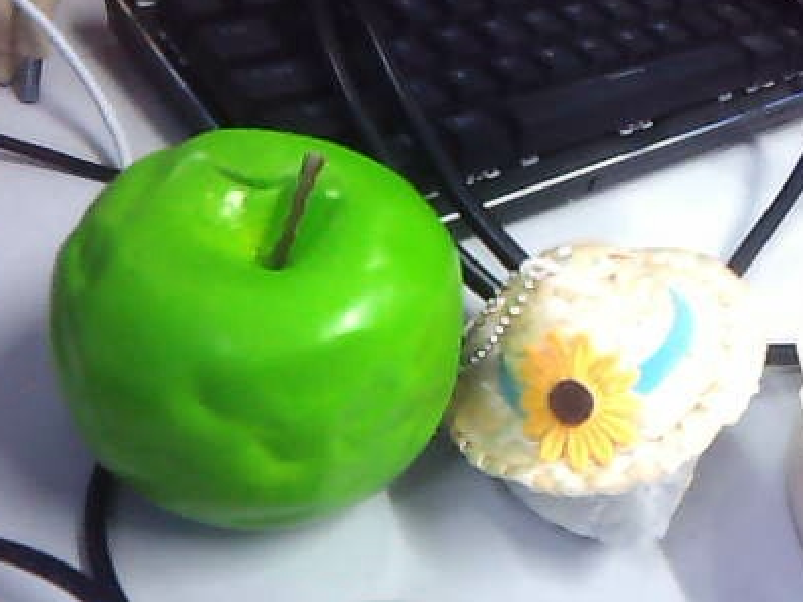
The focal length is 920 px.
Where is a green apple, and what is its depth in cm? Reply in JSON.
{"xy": [254, 394], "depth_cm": 15.9}
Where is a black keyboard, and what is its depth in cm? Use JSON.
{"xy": [566, 49], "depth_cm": 32.1}
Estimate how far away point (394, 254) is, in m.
0.177
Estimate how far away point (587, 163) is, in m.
0.303
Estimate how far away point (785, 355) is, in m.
0.279
